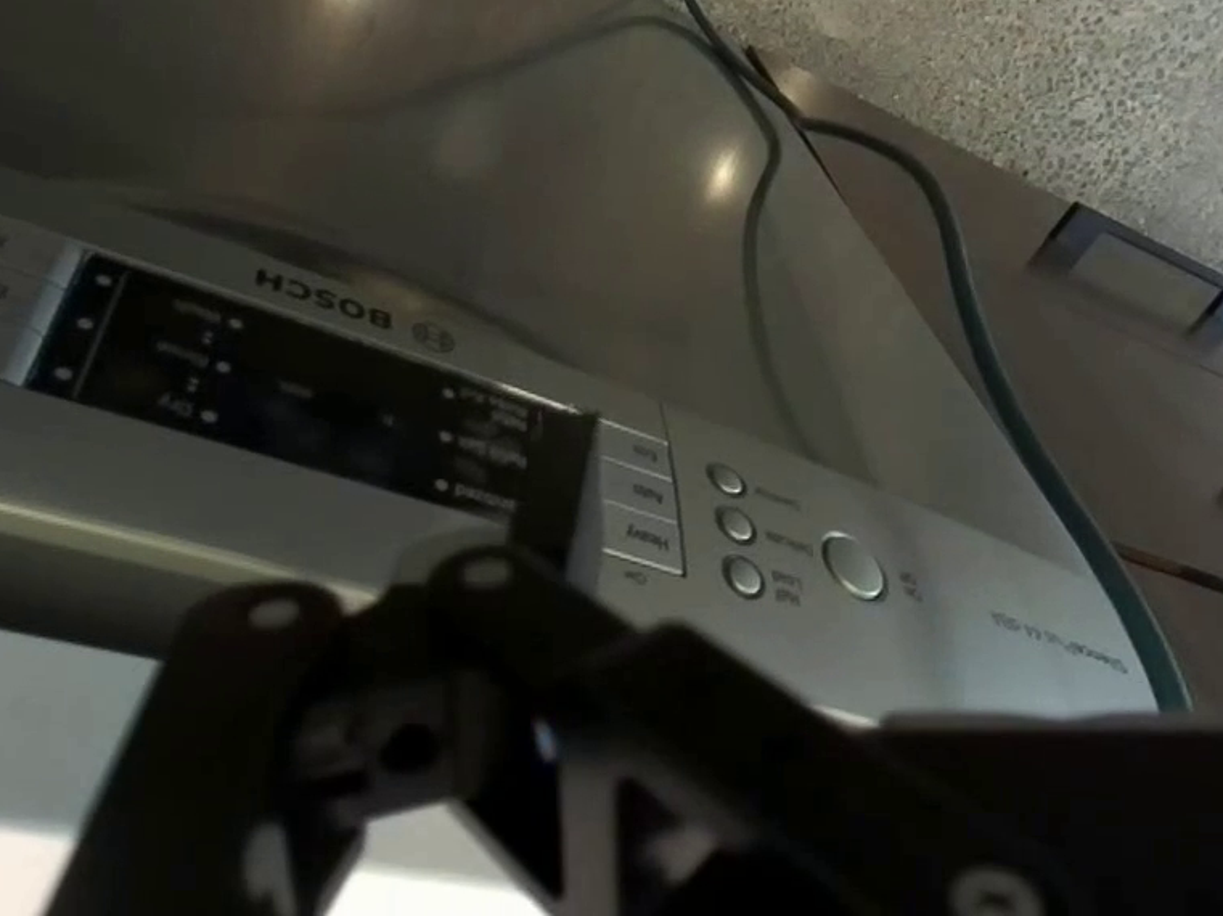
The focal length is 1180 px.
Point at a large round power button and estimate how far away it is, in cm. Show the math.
Location: (854, 564)
Endpoints: (824, 538), (883, 597)
Size in the image = sqrt((883 - 824)^2 + (597 - 538)^2) = 83 px
True size: about 2.3 cm
Depth = focal length * true size / size in the image = 1180 * 2.3 / 83 = 32.7 cm
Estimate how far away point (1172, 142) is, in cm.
119.1
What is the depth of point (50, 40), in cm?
37.3
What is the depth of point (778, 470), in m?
0.347
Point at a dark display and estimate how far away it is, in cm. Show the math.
Location: (285, 388)
Endpoints: (54, 319), (524, 457)
Size in the image = sqrt((524 - 54)^2 + (457 - 319)^2) = 490 px
True size: about 10.7 cm
Depth = focal length * true size / size in the image = 1180 * 10.7 / 490 = 25.8 cm
